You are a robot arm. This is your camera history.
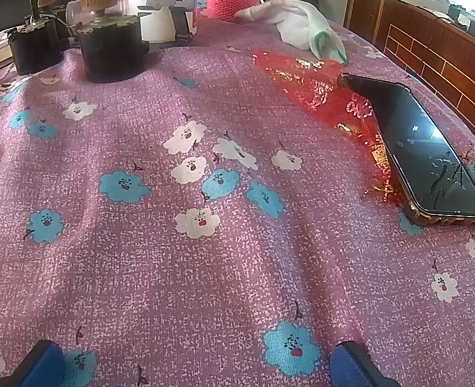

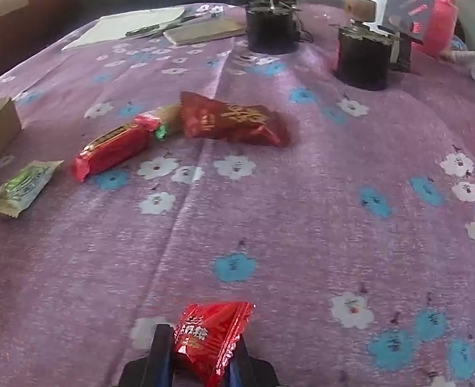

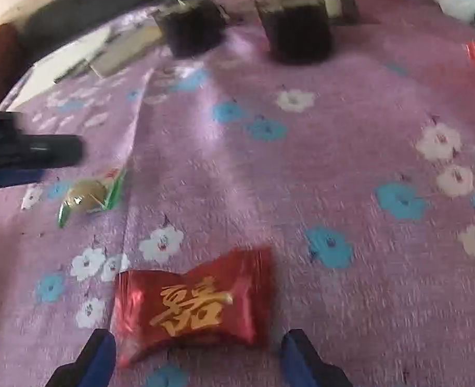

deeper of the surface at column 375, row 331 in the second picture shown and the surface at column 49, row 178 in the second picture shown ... surface at column 49, row 178 in the second picture shown
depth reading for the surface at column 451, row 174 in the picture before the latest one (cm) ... 20.3
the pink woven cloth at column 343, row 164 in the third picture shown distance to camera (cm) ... 17.2
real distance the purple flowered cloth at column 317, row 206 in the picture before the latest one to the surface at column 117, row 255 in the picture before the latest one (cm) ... 11.3
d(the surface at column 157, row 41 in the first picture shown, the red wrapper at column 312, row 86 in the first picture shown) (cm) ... 20.3
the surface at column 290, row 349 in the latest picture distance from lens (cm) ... 10.1
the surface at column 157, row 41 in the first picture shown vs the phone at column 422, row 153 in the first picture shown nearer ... phone at column 422, row 153 in the first picture shown
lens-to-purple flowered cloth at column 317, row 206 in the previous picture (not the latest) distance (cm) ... 18.0
